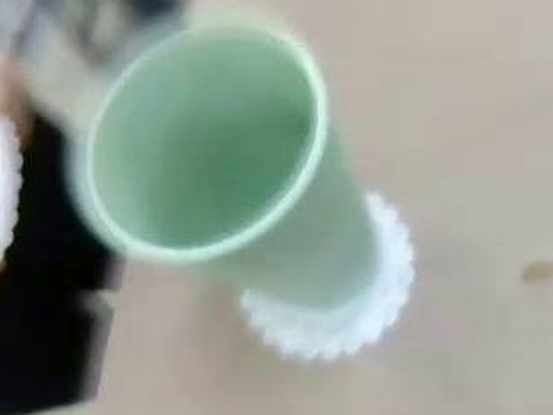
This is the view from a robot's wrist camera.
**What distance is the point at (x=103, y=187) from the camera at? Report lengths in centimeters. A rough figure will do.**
22 centimeters

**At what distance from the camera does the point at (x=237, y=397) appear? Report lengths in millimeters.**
341 millimeters

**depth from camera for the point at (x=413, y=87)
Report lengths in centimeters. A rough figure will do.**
37 centimeters

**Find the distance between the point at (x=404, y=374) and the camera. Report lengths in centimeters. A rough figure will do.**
32 centimeters

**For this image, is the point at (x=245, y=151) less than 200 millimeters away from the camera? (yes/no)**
no

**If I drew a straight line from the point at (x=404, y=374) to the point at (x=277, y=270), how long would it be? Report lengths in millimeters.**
125 millimeters

